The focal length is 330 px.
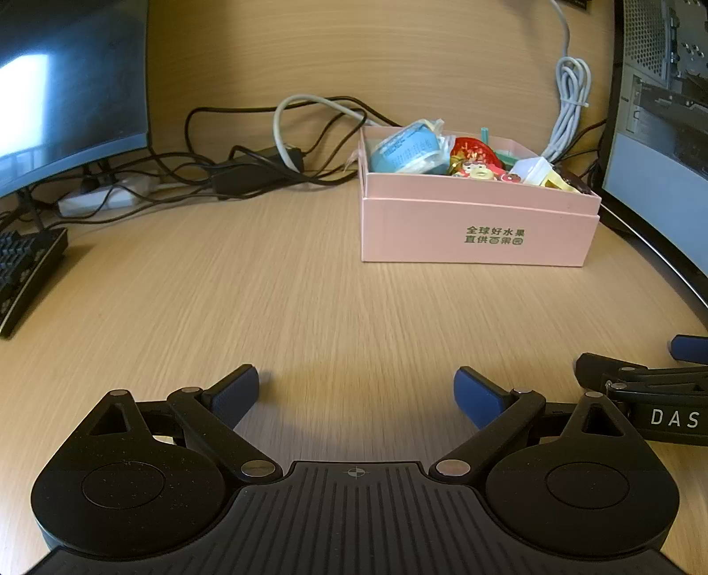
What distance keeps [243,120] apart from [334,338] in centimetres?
33.9

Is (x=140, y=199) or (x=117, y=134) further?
(x=140, y=199)

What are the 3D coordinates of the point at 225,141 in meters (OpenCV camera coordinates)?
(-0.176, -0.201, 0.387)

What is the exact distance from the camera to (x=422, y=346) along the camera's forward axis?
7.13 inches

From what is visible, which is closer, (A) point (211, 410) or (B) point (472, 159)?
(A) point (211, 410)

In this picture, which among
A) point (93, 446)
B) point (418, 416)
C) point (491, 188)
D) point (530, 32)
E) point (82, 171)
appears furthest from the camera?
point (82, 171)

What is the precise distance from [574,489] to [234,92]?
0.466m

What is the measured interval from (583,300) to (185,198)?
0.414 m

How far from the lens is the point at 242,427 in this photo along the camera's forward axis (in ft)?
0.453

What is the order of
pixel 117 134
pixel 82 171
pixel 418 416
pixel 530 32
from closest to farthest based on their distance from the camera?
pixel 418 416 → pixel 117 134 → pixel 530 32 → pixel 82 171

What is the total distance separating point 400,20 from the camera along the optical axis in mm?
302

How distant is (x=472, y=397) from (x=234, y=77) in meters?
0.429

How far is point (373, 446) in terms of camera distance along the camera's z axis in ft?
0.437

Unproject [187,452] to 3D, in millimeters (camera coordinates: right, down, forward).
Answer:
(-38, 35, 61)

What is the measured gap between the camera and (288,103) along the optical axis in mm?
322

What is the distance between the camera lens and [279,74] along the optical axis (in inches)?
13.43

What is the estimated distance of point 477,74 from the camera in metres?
0.342

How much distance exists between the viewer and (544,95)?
35.0 centimetres

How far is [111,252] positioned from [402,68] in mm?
389

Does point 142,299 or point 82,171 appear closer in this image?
point 142,299

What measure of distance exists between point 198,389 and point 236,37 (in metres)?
0.416

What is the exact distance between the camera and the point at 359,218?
30.9 centimetres

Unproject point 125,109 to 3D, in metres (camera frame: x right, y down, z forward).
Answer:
(-0.223, -0.177, 0.226)
